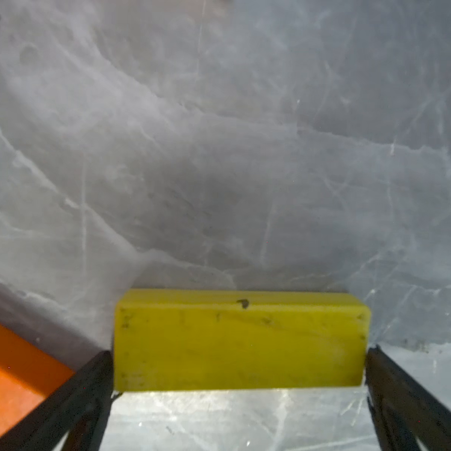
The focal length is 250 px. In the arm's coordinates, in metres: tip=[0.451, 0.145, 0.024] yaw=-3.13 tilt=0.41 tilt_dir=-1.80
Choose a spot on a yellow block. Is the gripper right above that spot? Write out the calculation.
Yellow block: at (194, 340)
Spot straight below the gripper: (242, 365)
Gap right in the image ≈ -0.018 m
Gap up in the image ≈ 0.014 m
Image right, in the arm's axes = (cos(yaw), sin(yaw)) = (cos(-3.13), sin(-3.13)) = (-1.000, -0.012)
Image up, in the arm's axes = (-sin(yaw), cos(yaw)) = (0.012, -1.000)
Move = gap right × image right + gap up × image up = -0.018 × (-1.000, -0.012) + 0.014 × (0.012, -1.000) = (0.018, -0.014) m
New position = tip + move = (0.451, 0.145) + (0.018, -0.014) = (0.469, 0.131) m
Distance to move = √(0.018² + (-0.014)²) = 0.023 m
Lined up (within 0.02 m)? 0.023 ≥ 0.02, so no
